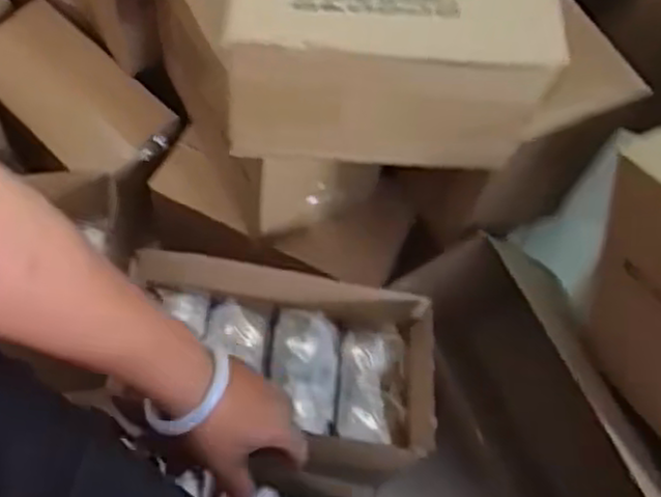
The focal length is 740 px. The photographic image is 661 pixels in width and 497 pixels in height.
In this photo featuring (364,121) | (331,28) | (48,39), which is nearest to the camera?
(331,28)

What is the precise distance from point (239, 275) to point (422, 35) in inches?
10.83

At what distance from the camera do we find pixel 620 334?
1.949 feet

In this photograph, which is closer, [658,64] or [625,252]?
[625,252]

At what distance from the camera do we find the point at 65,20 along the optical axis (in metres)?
0.765

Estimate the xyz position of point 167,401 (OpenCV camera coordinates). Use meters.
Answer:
(-0.099, 0.092, 0.441)

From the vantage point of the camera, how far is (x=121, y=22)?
0.688m

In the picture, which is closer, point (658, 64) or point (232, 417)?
point (232, 417)

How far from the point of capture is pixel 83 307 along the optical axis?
39.3 cm

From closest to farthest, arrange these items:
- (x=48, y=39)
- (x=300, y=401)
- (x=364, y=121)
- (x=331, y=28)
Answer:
1. (x=331, y=28)
2. (x=364, y=121)
3. (x=300, y=401)
4. (x=48, y=39)

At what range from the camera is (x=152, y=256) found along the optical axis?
59.4 centimetres

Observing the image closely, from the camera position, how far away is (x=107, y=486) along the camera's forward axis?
0.352 meters

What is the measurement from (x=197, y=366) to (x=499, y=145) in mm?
239

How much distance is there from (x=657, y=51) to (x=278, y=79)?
0.407m

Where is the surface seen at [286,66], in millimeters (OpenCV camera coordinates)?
(-26, -103, 415)

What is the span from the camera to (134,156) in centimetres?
69.1

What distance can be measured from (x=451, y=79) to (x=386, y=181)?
28.9 cm

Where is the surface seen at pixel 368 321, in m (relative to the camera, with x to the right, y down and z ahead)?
(0.029, 0.061, 0.651)

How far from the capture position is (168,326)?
1.412 feet

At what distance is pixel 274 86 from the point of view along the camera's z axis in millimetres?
433

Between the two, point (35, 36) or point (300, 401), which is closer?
point (300, 401)

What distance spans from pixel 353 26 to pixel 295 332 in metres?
0.317

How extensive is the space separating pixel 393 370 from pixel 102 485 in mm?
345
